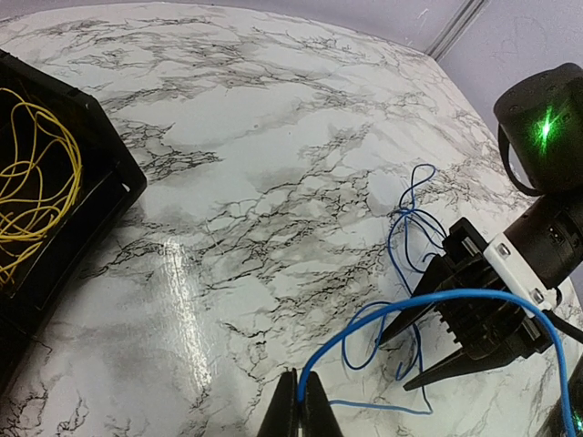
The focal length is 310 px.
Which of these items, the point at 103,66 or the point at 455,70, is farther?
the point at 455,70

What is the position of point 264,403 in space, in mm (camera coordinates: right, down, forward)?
(-20, 112, 170)

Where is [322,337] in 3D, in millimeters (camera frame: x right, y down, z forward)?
(18, 79, 206)

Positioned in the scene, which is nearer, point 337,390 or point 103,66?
point 337,390

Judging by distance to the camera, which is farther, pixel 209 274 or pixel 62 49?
pixel 62 49

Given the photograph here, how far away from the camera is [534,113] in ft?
0.411

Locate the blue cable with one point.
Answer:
(401, 305)

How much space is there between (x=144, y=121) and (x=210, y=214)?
110 mm

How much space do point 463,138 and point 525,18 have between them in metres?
0.364

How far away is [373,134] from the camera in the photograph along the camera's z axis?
0.343 m

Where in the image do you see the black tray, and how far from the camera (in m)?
[114,178], 0.159 m

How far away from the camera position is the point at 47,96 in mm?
134

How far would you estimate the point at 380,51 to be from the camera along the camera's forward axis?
1.625ft

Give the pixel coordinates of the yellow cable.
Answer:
(33,183)

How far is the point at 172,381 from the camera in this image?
157 mm

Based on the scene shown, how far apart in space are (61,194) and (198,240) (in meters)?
0.103

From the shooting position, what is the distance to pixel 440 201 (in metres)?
0.331

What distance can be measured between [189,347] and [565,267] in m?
0.233

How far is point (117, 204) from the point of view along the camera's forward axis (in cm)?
16.3

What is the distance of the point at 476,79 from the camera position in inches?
22.64
